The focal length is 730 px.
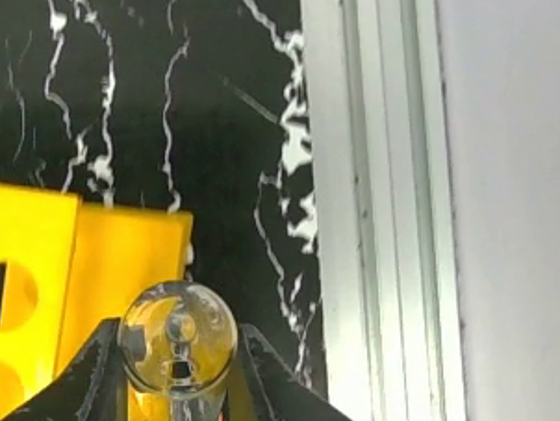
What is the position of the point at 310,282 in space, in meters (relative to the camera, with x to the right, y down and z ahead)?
(0.013, 0.032, 0.327)

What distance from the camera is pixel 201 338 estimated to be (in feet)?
0.417

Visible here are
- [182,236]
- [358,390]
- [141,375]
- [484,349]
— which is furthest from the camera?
[484,349]

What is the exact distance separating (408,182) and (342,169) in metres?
0.051

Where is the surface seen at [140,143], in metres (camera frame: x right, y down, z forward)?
(-0.063, -0.030, 0.322)

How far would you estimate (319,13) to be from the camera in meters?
0.354

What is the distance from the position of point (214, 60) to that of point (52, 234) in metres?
0.136

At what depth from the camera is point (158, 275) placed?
30.4 centimetres

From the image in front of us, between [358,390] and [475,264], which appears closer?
[358,390]

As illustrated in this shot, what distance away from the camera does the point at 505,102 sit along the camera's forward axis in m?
0.343

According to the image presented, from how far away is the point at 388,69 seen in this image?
1.250 ft

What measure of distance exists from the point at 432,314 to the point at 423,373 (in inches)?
1.24

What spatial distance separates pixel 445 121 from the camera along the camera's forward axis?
401 mm

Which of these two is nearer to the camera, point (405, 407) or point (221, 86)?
point (221, 86)

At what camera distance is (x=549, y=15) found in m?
0.302

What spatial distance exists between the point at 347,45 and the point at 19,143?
6.44 inches

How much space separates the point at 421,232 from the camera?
0.390 m

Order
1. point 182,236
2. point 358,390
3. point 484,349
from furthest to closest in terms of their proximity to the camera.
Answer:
1. point 484,349
2. point 358,390
3. point 182,236

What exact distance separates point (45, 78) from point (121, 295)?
0.342ft

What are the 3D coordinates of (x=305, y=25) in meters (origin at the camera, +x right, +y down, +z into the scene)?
(0.011, -0.087, 0.350)

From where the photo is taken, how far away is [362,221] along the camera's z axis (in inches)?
14.20

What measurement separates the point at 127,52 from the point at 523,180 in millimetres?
184
